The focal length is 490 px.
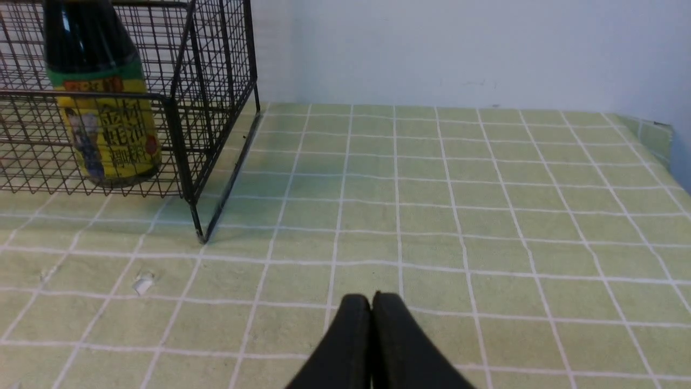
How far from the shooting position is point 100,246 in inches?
14.36

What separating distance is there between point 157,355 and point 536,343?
22.8cm

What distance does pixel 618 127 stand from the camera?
0.548m

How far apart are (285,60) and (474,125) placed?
224 mm

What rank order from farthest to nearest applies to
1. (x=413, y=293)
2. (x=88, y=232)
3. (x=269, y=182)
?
1. (x=269, y=182)
2. (x=88, y=232)
3. (x=413, y=293)

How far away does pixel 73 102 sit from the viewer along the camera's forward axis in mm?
316

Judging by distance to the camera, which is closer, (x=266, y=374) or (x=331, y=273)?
(x=266, y=374)

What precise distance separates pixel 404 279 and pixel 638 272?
0.172m

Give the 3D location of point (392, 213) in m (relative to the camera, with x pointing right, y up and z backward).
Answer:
(0.031, -0.008, -0.407)

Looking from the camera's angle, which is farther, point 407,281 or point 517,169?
point 517,169

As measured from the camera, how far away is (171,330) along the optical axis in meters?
0.303

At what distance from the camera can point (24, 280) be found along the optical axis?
1.097ft

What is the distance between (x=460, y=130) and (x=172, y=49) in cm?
32.3

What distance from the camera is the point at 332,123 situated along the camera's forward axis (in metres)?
0.538

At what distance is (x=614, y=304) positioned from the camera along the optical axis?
33.1 centimetres

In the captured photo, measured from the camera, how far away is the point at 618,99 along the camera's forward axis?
57.0 cm

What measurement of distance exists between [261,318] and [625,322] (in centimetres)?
23.4

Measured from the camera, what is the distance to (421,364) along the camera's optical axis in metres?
0.082

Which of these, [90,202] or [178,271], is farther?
[90,202]

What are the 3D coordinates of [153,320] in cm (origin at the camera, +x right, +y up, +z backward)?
(-12.8, -7.4, -31.0)

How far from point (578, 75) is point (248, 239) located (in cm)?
41.6

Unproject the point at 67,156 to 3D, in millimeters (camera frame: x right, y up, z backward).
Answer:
(-272, 44, -464)

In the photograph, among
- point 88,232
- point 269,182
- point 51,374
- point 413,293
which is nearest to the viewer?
point 51,374
